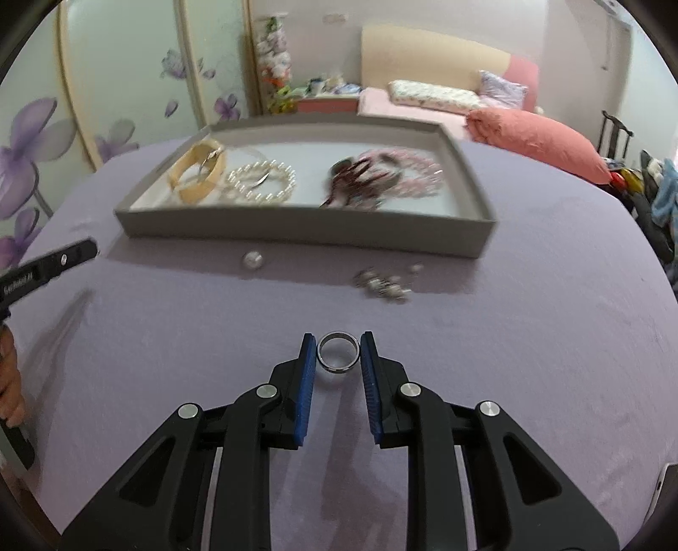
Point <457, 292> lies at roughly 16 cm from the camera.
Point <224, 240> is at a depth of 19 cm.
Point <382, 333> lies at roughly 14 cm from the camera.
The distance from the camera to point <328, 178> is 24 cm.
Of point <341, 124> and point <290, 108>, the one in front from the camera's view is point <341, 124>.
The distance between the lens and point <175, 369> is 13 cm.
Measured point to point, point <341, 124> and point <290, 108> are 189 cm apart.
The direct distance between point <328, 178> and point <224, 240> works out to 12 cm.
